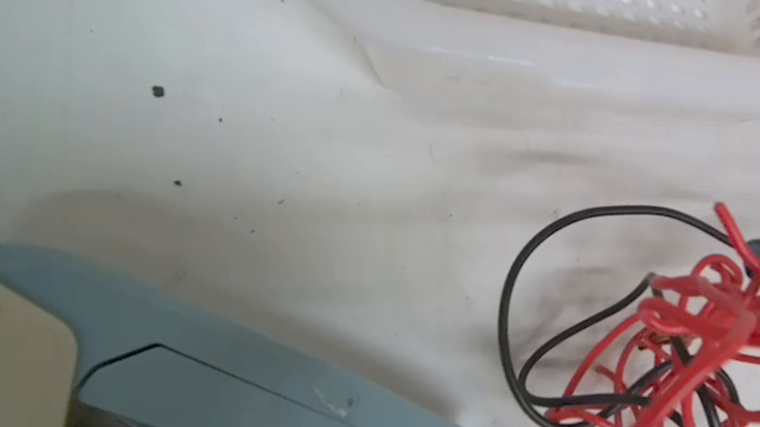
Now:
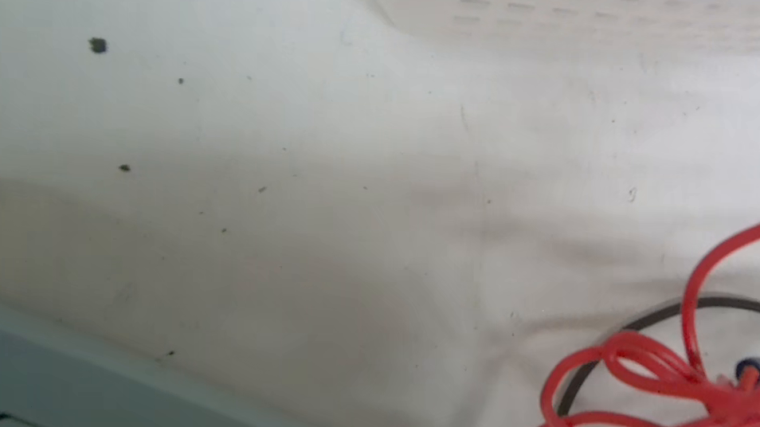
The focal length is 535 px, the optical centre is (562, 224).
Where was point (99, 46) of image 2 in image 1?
[159, 92]
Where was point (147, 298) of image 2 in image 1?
[197, 278]
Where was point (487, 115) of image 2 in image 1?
[449, 151]
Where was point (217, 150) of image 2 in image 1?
[250, 170]
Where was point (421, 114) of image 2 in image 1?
[401, 148]
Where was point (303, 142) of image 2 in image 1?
[314, 166]
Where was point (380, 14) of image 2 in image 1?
[371, 75]
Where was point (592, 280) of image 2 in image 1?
[526, 273]
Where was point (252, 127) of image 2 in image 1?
[276, 155]
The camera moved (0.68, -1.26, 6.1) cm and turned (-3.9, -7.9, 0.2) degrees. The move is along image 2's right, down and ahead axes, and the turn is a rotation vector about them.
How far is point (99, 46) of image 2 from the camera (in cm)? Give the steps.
Same point in image 1: (159, 92)
Lens distortion: small, but non-square pixels can throw off triangulation
Estimated depth ≈ 13.8 cm
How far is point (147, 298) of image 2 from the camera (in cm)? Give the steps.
Same point in image 1: (197, 278)
Lens distortion: small
Corrected for the turn = (197, 278) rotated by (3.9, 7.9, -0.2) degrees = (298, 240)
Disparity in x = 298 - 147 = 151 px
Pixels from centre = 298 - 562 = -264 px
Depth = (focal length × move right - pixels from centre × move ahead) / disparity = (535 × 0.68 - (-264) × 6.1) / 151 = (363.8 - (-1610.4)) / 151 = 1974.2 / 151 = 13.1 cm
